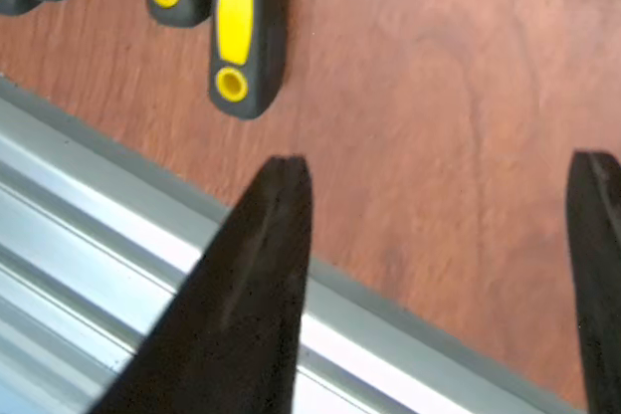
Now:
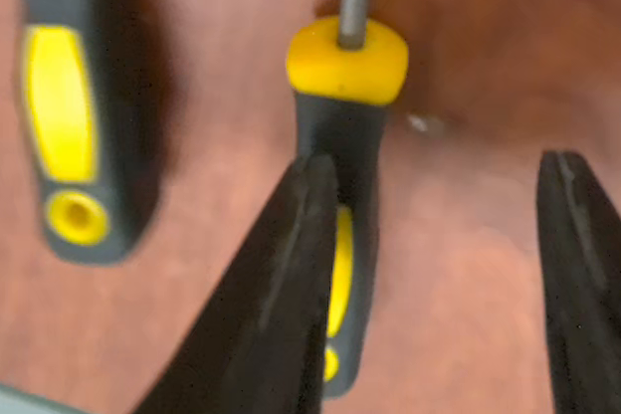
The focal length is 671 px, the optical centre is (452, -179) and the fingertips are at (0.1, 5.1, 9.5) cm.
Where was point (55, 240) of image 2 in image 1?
[154, 7]
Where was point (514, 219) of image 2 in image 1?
[449, 35]
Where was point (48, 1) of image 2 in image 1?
out of view
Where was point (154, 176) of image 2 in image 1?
out of view
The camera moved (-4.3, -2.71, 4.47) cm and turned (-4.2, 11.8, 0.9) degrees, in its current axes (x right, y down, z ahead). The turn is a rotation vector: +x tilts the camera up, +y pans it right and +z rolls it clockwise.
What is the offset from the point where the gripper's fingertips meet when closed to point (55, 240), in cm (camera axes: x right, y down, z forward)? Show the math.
Match in image 1: (154, 7)
Lens distortion: small
With the camera's turn undone = (154, 7) rotated by (4.2, -11.8, -0.9) degrees = (-20, -19)
Disparity in y = -19 - 240 = -259 px
Pixels from centre = -19 - (-179) = 160 px
Depth = (focal length * move down - pixels from centre * move ahead) / disparity = (671 * (-2.71) - 160 * 4.47) / (-259) = (-1818.41 - 715.2) / (-259) = -2533.61 / (-259) = 9.8 cm
Right of the camera ~ -5.8 cm
Down from the camera ~ 5.7 cm
Offset = (right, down, depth) - fingertips = (-5.8, 5.7, 9.8) - (0.1, 5.1, 9.5) = (-5.9, 0.6, 0.3) cm
Would closing now pinch that exact spot? no
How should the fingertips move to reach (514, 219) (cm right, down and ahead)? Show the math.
Match in image 1: (449, 35)
Lens distortion: small
With the camera's turn undone = (449, 35) rotated by (4.2, -11.8, -0.9) degrees = (313, -13)
Disparity in y = -13 - 219 = -232 px
Pixels from centre = -13 - (-179) = 166 px
Depth = (focal length * move down - pixels from centre * move ahead) / disparity = (671 * (-2.71) - 166 * 4.47) / (-232) = (-1818.41 - 742.02) / (-232) = -2560.43 / (-232) = 11.0 cm
Right of the camera ~ 1.0 cm
Down from the camera ~ 6.1 cm
Offset = (right, down, depth) - fingertips = (1.0, 6.1, 11.0) - (0.1, 5.1, 9.5) = (0.9, 1.0, 1.5) cm
Would closing now pinch that exact spot? maybe
